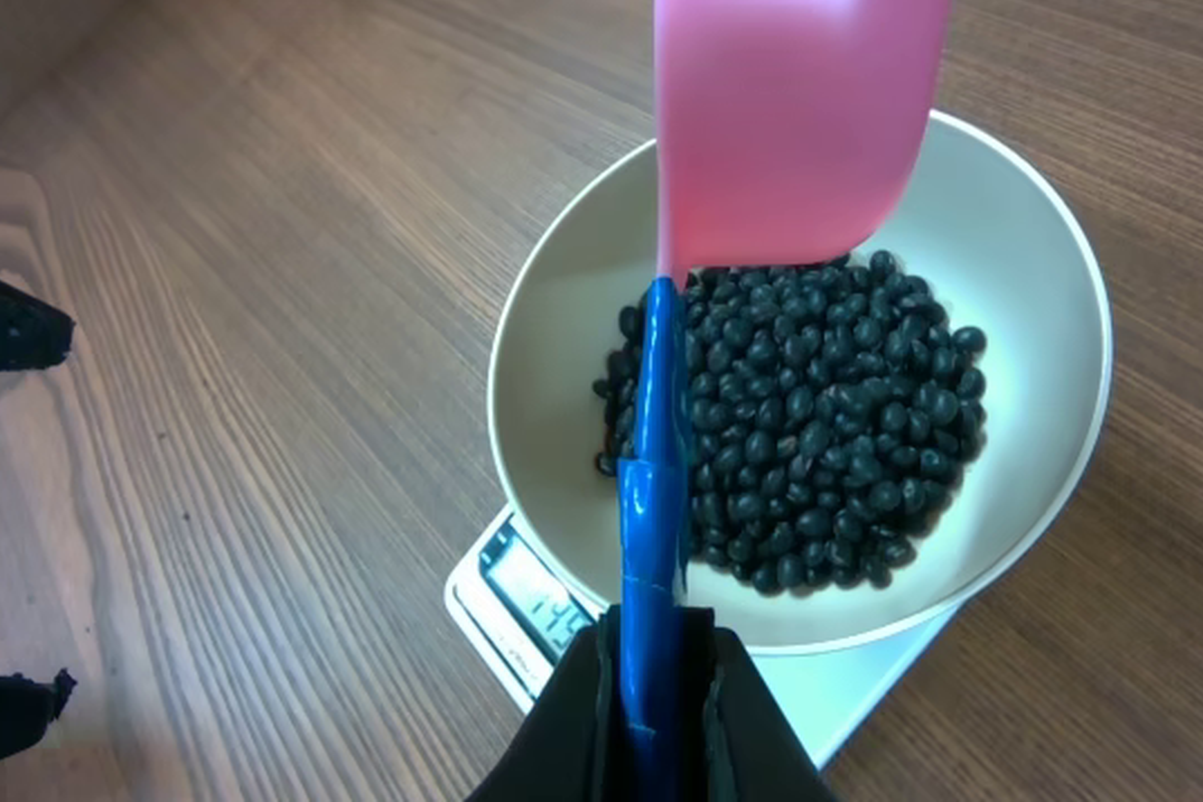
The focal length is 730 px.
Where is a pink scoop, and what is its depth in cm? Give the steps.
Pixel: (796, 75)
Endpoints: (659, 140), (921, 140)
Apparent size = 921 - 659 = 262 px
True size ~ 3.7 cm
Depth = focal length * true size / apparent size = 730 * 3.7 / 262 = 10.3 cm
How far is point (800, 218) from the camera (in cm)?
10.4
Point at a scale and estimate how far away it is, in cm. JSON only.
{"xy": [518, 610], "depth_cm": 28.4}
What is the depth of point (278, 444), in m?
0.384
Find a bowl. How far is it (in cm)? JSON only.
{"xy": [980, 231], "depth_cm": 21.5}
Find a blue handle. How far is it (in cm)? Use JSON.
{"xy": [657, 473], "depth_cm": 9.1}
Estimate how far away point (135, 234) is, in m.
0.508
